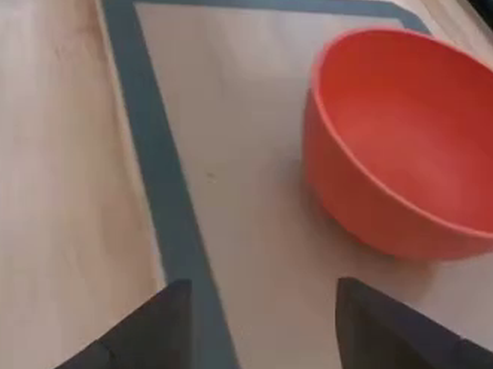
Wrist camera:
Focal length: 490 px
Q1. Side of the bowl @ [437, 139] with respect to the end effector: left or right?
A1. right

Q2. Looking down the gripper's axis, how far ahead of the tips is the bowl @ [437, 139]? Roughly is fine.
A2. approximately 0.22 m

